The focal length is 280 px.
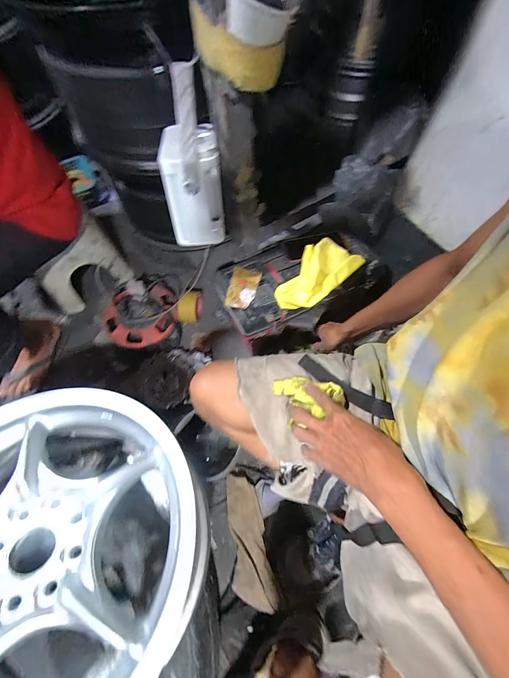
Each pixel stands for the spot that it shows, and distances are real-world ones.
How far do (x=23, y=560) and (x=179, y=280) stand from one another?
0.73 meters

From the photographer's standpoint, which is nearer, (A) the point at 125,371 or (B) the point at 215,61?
(B) the point at 215,61

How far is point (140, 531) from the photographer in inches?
19.16

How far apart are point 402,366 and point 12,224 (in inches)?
29.11

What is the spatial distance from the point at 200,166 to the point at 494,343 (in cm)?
47.4

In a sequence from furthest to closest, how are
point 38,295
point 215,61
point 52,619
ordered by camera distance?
point 38,295 → point 215,61 → point 52,619

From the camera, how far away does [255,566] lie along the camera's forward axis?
1.842 ft

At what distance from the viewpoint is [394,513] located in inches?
10.67

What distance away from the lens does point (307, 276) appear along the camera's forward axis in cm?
67.4

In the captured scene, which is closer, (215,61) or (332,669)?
(332,669)

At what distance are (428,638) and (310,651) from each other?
0.31 meters

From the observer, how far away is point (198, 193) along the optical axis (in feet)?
1.64

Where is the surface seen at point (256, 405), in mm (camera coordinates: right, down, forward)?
(4, 106, 444)

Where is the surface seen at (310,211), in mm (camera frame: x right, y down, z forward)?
(157, -355, 777)

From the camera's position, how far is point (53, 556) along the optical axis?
355 mm

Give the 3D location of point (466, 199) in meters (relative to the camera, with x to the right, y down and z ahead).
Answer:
(0.378, -0.249, 0.494)

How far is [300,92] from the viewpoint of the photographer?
3.080 ft

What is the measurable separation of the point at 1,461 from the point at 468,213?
2.936 feet

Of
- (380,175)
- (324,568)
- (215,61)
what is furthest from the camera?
(380,175)

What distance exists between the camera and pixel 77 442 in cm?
51.7

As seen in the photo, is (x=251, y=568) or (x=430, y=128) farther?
(x=251, y=568)

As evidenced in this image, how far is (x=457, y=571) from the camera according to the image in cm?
23.1

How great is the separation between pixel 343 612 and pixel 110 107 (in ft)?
3.78
